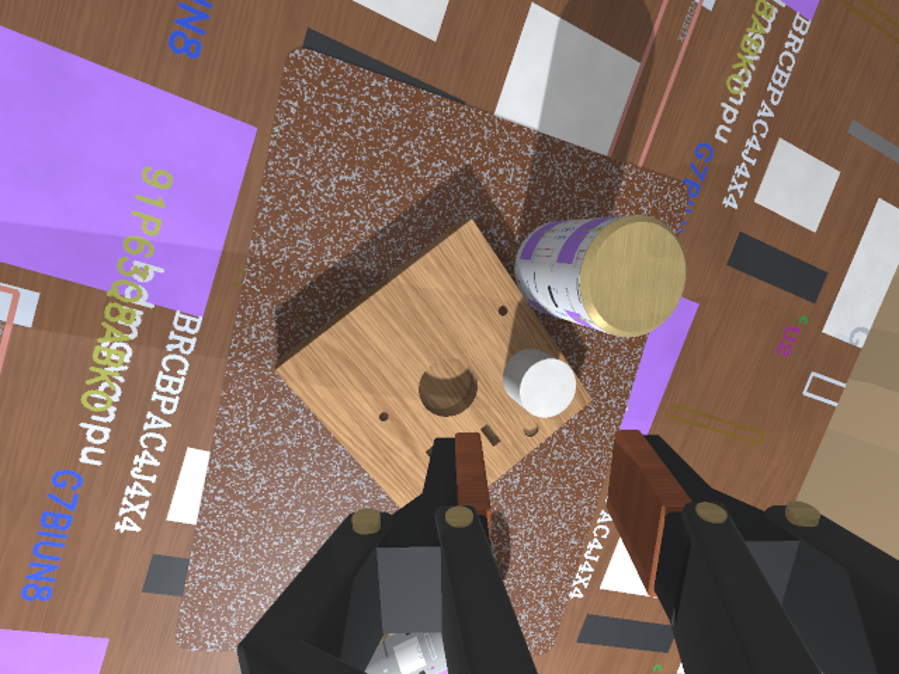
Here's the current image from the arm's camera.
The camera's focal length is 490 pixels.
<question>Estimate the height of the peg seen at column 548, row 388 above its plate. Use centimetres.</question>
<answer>3.4</answer>
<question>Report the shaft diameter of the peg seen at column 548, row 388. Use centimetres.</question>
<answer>4.3</answer>
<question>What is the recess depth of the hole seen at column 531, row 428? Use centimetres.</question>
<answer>0.3</answer>
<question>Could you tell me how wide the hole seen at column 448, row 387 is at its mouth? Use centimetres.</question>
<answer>4.5</answer>
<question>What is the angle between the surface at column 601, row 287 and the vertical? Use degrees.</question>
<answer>90</answer>
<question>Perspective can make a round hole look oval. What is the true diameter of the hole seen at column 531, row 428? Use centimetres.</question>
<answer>1.3</answer>
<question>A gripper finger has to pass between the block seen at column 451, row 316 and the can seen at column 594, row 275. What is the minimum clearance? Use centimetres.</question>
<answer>0.5</answer>
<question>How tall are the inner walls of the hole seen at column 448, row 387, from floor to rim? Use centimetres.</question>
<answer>1.9</answer>
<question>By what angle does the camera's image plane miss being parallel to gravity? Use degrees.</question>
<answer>72</answer>
